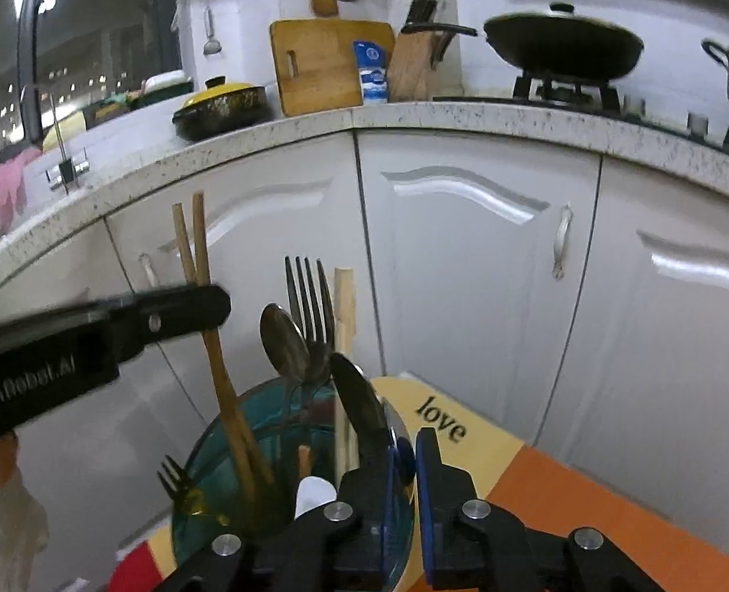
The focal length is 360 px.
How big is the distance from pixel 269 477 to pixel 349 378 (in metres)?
0.092

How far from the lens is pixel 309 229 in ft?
2.195

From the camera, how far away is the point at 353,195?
2.334ft

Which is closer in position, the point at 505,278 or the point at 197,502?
the point at 197,502

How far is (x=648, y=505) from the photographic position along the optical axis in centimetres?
43.7

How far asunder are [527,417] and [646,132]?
557mm

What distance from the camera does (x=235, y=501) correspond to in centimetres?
16.0

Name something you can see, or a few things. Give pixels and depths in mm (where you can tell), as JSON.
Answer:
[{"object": "smooth metal spoon", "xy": [358, 396], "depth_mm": 122}, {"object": "teal translucent holder", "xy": [203, 478], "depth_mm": 156}, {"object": "striped orange-and-cream table", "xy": [629, 548]}]

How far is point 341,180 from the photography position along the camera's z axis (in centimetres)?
67.8

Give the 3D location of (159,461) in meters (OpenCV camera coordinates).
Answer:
(-0.414, 0.305, 0.571)

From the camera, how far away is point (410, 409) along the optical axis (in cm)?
32.7

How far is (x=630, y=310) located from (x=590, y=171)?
0.193 metres

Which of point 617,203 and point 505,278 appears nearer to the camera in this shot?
point 617,203

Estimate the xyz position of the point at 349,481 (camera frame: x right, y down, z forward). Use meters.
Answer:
(-0.005, 0.051, 0.091)

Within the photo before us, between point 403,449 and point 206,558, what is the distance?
0.072 metres

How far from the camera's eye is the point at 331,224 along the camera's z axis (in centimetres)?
70.1

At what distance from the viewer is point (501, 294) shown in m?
0.565

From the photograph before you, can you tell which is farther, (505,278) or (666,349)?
(505,278)
